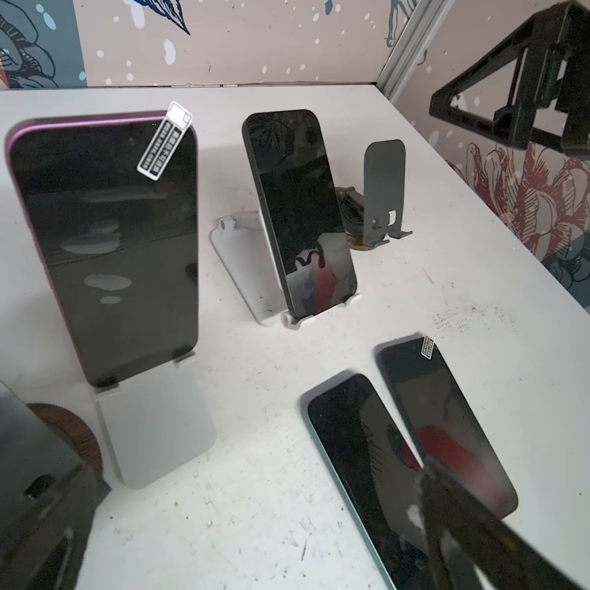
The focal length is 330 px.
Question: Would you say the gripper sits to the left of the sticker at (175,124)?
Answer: no

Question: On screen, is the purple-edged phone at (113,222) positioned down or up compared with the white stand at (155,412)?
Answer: up

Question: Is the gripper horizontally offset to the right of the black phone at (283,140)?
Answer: no

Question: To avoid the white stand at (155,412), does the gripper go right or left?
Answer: right

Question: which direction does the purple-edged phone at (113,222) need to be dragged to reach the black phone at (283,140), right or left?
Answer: right

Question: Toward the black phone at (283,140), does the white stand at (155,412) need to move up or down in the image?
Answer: up

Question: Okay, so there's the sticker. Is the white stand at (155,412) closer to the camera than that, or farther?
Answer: farther

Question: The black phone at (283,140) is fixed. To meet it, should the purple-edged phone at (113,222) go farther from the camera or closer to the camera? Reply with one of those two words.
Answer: farther

